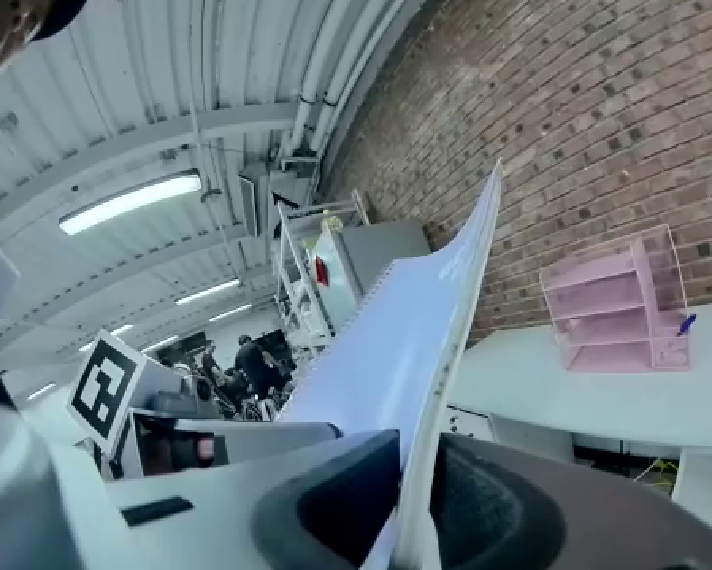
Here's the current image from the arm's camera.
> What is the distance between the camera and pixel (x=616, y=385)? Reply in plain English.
The camera is 29.3 cm from pixel (x=616, y=385).
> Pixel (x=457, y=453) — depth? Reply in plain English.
Around 7.1 cm.
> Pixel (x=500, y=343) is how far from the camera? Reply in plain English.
90.8 cm, roughly.
